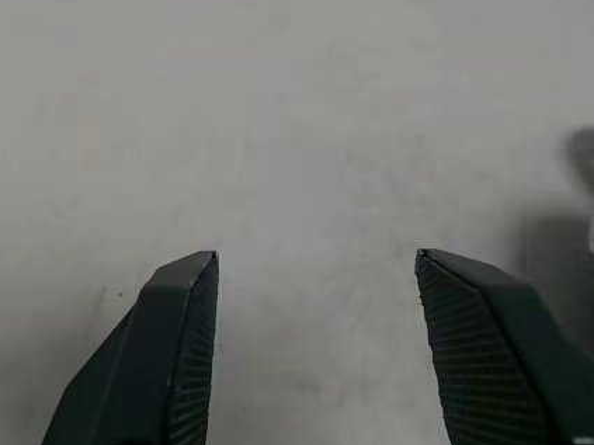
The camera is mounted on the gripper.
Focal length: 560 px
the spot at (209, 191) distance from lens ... 20.2 cm
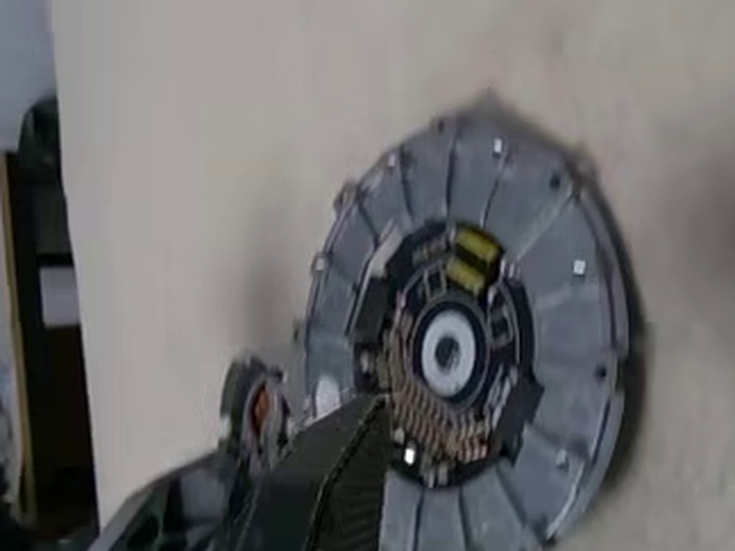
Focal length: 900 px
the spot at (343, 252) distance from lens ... 18.4 cm
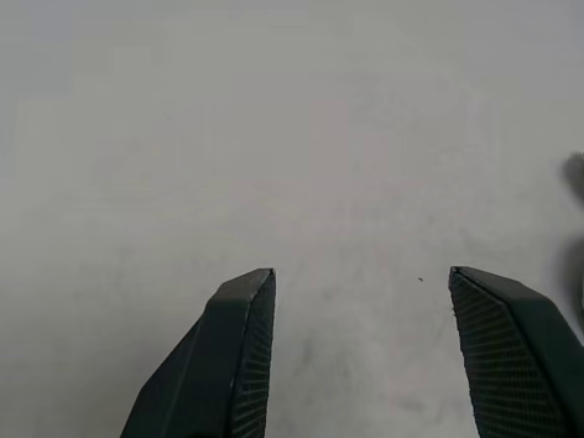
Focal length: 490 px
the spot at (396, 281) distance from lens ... 17.0 cm
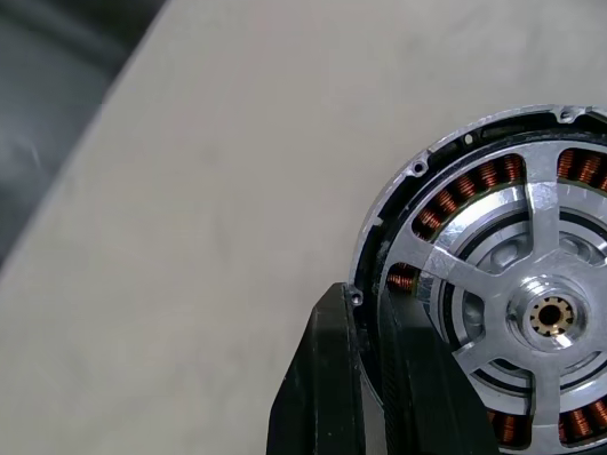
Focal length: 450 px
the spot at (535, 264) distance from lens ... 9.1 cm
